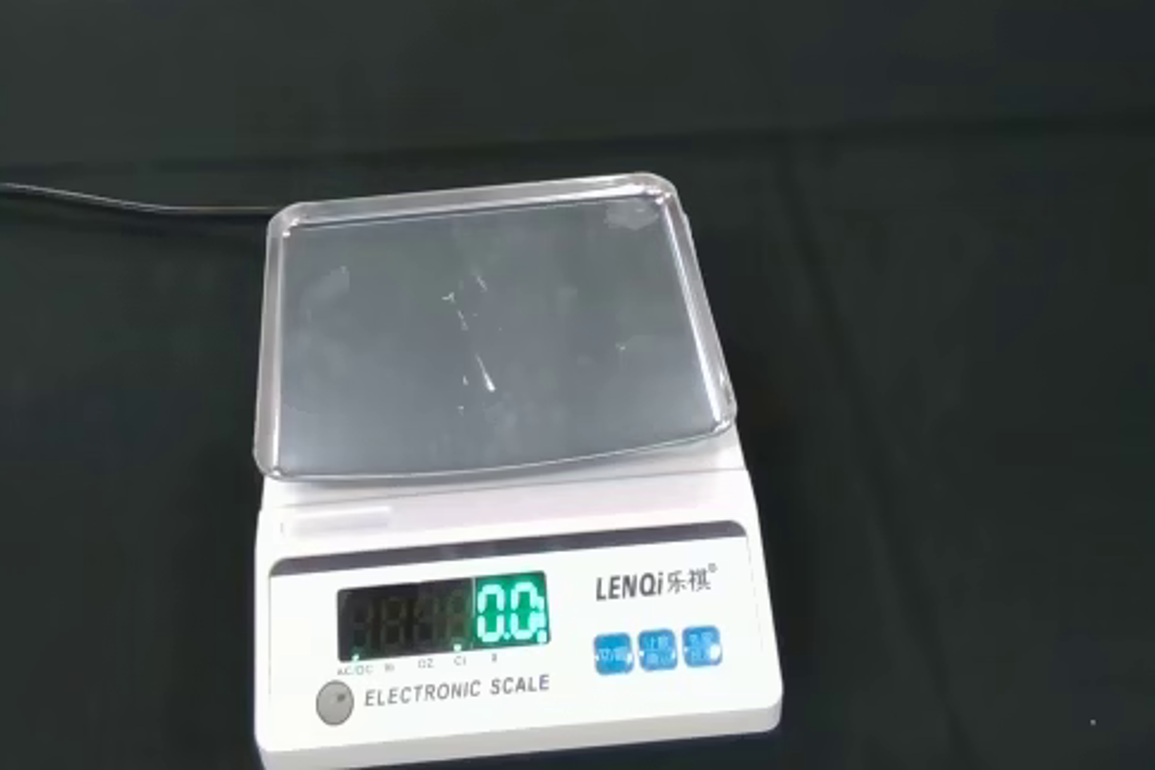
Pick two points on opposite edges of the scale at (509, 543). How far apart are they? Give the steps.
Actual size ≈ 18.1 cm
Opposite edges: (265, 491), (741, 449)
Size in pixels = √((741 − 265)² + (491 − 449)²) = 478 px
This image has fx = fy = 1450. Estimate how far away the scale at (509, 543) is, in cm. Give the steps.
Distance from the camera = focal length × actual size ÷ size in pixels = 1450 × 18.1 ÷ 478 = 54.9 cm
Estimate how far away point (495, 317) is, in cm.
60.3
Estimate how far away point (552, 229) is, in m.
0.641
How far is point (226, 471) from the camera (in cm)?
63.1
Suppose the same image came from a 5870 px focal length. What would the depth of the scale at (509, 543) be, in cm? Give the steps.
Distance from the camera = focal length × actual size ÷ size in pixels = 5870 × 18.1 ÷ 478 = 222.3 cm
